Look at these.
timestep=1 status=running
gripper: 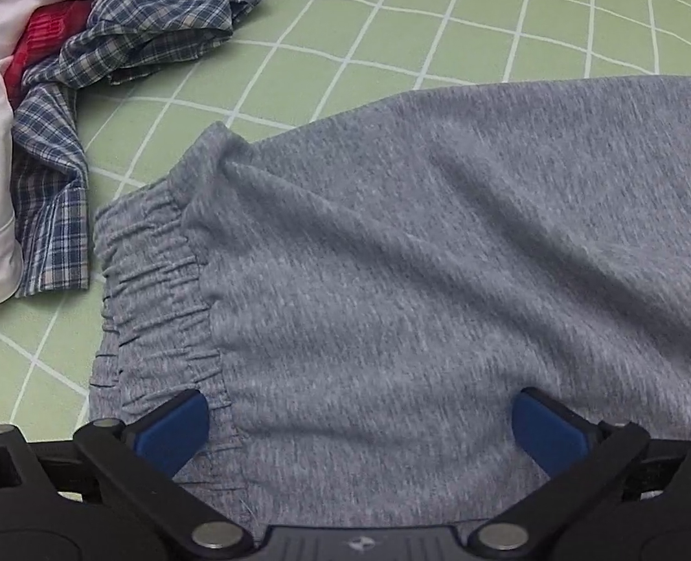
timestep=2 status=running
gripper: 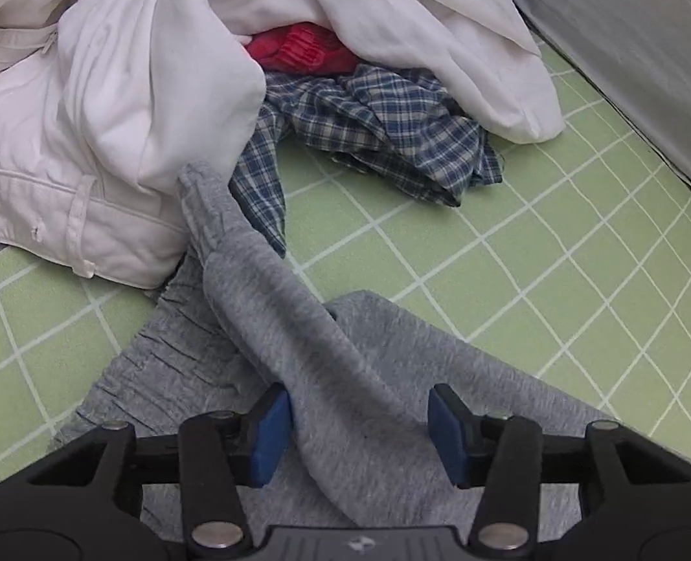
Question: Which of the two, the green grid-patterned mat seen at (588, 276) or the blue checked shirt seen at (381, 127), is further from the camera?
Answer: green grid-patterned mat

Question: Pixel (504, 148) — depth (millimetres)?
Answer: 299

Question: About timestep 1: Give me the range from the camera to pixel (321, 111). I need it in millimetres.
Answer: 210

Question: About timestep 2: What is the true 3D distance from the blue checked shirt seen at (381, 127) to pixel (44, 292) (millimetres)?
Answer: 185

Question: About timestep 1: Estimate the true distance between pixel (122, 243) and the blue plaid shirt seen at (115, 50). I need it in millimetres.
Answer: 114

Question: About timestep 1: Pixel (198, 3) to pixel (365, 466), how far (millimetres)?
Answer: 229

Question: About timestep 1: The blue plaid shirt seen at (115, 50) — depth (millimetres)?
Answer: 207

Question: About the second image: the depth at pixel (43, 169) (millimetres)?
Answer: 190

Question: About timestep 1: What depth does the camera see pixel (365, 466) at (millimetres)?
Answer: 139

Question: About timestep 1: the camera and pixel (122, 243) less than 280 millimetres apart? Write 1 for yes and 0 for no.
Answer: 1

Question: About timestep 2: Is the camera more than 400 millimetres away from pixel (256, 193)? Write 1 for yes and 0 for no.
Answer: 0

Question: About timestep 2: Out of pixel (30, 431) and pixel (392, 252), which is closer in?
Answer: pixel (30, 431)

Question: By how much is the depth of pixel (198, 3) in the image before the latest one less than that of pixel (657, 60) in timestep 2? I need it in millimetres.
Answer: 93

